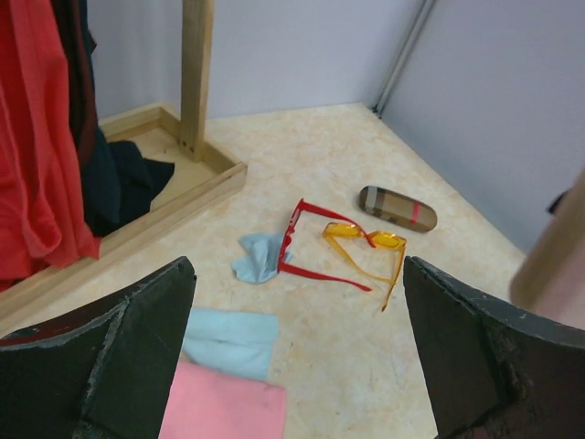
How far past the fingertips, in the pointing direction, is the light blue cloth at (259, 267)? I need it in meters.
0.208 m.
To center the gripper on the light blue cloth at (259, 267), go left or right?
Left.
